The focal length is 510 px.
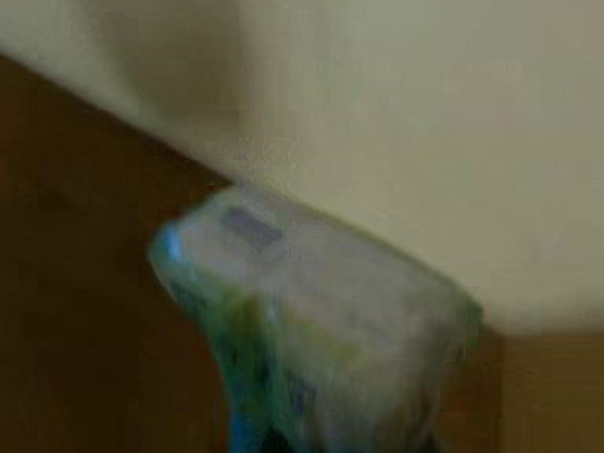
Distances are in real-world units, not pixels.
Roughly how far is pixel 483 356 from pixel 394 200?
0.936 ft

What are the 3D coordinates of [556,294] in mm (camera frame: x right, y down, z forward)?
(267, 72, 516)

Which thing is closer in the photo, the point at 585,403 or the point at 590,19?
the point at 590,19

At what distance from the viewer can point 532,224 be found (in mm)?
404

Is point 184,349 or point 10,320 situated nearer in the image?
point 10,320

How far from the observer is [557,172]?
1.131 ft

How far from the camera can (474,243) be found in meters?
0.435

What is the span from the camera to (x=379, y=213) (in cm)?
40.5

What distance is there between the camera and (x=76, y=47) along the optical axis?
0.934 ft

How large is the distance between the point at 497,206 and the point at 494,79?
135mm

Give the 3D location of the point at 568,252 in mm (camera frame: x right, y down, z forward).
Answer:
(239, 23, 441)

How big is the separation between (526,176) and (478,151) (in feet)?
0.158

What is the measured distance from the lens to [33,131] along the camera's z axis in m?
0.292

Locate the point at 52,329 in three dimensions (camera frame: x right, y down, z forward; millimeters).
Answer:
(-131, 55, 277)

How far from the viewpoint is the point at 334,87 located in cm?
29.4

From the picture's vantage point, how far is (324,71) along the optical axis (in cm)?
28.4

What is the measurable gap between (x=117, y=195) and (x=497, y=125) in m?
0.237

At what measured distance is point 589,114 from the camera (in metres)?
0.296

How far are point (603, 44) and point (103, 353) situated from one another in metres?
0.316

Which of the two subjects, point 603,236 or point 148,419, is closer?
point 148,419

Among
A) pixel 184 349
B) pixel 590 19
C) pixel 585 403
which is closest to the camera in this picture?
pixel 590 19

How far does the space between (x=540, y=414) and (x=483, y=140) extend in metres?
0.384

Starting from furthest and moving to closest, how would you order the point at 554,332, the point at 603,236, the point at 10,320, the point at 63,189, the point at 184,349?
the point at 554,332 > the point at 603,236 > the point at 184,349 > the point at 63,189 > the point at 10,320
